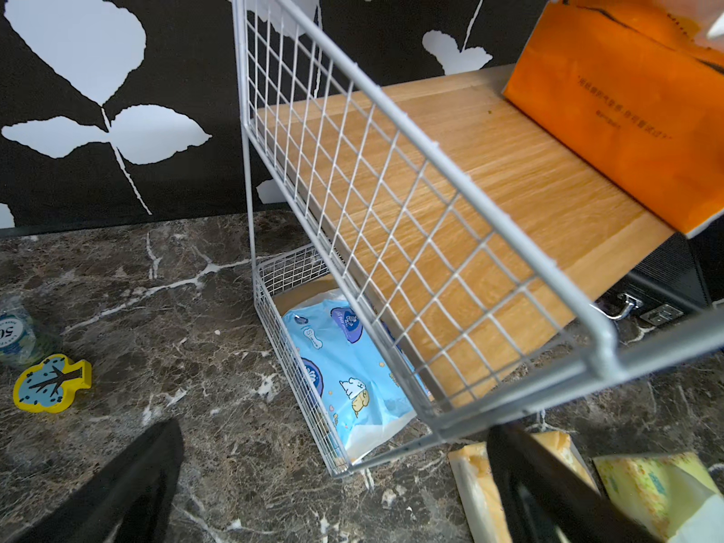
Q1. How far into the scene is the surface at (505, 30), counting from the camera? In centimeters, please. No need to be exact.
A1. Approximately 41 cm.

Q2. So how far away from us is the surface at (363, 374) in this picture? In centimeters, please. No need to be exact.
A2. It's 30 cm away.

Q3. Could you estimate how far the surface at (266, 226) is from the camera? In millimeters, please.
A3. I'd estimate 443 mm.

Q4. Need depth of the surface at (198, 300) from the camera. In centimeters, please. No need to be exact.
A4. 36 cm.

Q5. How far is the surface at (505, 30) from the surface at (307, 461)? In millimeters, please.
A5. 543 mm

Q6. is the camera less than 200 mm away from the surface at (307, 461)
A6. No

